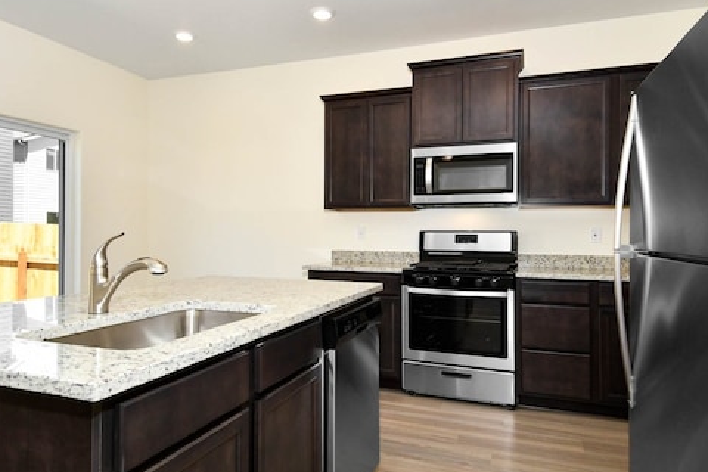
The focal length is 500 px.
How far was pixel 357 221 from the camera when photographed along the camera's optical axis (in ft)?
14.5

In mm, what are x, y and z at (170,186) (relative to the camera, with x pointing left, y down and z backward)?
(1903, -512, -5105)

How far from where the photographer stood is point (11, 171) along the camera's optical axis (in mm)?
3864

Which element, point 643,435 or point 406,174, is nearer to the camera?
point 643,435

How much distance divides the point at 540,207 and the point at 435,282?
37.5 inches

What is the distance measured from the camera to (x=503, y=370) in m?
3.47

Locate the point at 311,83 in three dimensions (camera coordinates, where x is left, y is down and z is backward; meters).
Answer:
(0.39, -1.40, -4.54)

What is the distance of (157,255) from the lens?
5.13 meters

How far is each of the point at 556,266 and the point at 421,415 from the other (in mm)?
1523

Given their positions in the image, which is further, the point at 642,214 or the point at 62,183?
the point at 62,183

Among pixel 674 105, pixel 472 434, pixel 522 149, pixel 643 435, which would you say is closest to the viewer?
pixel 674 105

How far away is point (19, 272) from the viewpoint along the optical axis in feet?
12.8

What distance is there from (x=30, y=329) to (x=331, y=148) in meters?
3.08

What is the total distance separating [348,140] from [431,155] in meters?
0.72

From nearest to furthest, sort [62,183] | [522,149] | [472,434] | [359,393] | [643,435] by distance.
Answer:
1. [643,435]
2. [359,393]
3. [472,434]
4. [522,149]
5. [62,183]

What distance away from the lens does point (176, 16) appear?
11.7 feet

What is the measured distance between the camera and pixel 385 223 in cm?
431

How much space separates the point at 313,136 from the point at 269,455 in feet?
11.2

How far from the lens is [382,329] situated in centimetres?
381

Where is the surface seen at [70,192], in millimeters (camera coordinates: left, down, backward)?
(2523, -386, -4349)

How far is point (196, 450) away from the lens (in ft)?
3.99

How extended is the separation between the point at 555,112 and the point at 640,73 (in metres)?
0.56

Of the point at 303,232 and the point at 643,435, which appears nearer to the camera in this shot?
the point at 643,435
